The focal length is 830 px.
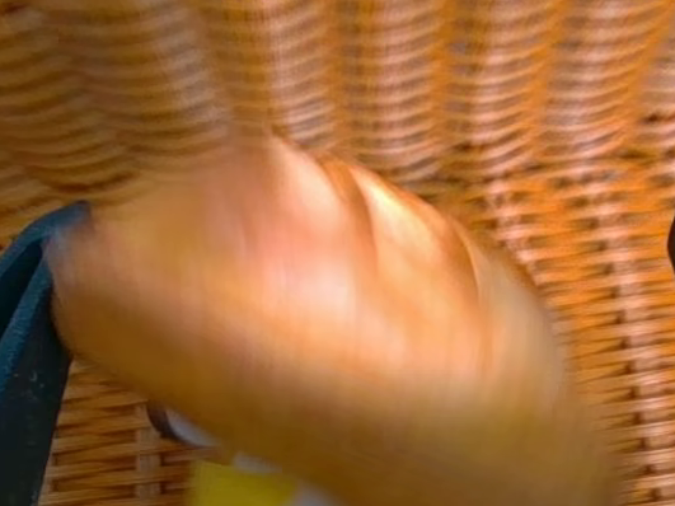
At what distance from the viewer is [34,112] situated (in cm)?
17.4

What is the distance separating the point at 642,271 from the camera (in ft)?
0.686

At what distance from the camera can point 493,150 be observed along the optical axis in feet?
0.696

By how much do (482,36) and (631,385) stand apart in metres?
0.092

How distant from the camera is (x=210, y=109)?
0.596 ft

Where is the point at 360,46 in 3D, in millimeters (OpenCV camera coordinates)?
(5, -43, 171)

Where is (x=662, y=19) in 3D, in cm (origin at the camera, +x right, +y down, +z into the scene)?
(6.9, -5.0, 17.8)

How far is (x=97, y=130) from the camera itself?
182 mm

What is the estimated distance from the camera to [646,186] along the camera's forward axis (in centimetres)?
21.5

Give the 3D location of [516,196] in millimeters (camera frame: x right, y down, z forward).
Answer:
(46, -14, 214)

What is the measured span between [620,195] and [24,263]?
0.159 metres

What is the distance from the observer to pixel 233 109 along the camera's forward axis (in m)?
0.183

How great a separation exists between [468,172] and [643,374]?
66 millimetres

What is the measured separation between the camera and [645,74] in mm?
195

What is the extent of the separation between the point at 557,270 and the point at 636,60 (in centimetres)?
5.3

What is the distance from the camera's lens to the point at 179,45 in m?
0.163
